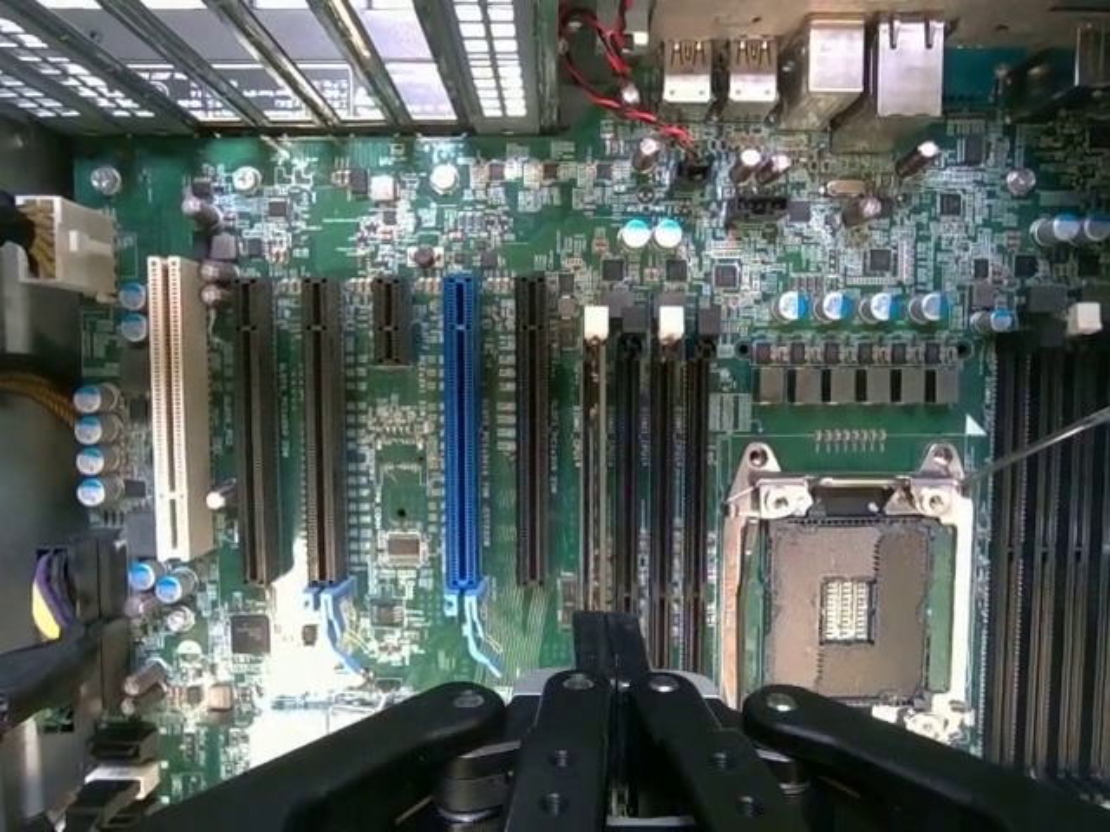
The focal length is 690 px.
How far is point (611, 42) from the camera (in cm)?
17.2
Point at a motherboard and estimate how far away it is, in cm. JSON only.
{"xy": [469, 390], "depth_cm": 19.6}
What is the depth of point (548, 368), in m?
0.203
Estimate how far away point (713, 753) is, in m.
0.086
